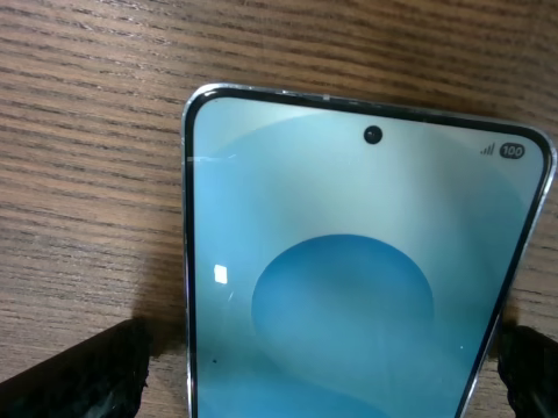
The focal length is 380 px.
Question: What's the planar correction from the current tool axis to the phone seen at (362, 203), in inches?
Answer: right by 0.3 inches, then up by 1.5 inches

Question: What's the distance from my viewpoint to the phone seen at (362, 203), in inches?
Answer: about 3.1 inches

